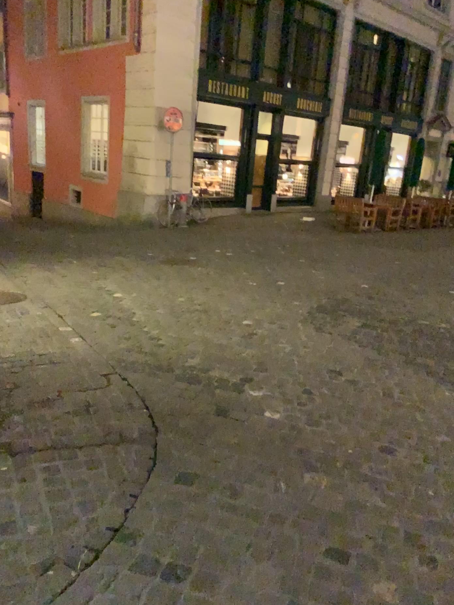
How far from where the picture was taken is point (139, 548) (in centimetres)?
182

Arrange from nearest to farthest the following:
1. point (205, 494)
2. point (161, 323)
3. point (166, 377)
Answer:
point (205, 494) → point (166, 377) → point (161, 323)

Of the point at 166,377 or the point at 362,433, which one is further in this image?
the point at 166,377

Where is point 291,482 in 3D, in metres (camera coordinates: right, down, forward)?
(0.28, 0.78, 2.27)

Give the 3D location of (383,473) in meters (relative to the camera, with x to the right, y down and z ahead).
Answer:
(0.72, 0.78, 2.39)

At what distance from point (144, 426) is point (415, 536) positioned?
136cm

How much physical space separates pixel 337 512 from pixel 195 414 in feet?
3.32

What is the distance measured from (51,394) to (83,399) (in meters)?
0.18

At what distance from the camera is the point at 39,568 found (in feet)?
5.59

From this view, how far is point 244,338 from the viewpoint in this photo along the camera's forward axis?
13.9 ft

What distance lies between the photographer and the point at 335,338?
4363 millimetres

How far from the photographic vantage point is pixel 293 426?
9.15ft

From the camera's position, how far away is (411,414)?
3.01m

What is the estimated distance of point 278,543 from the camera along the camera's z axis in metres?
1.89

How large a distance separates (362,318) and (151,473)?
126 inches

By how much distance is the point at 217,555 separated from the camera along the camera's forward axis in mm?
1804

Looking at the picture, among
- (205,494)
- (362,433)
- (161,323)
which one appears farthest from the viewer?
(161,323)

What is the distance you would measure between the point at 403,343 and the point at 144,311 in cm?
231

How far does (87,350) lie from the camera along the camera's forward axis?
12.2ft

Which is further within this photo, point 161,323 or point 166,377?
point 161,323

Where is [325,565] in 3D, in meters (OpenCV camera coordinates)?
(0.34, 0.91, 1.80)

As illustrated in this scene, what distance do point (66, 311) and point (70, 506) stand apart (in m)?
2.88
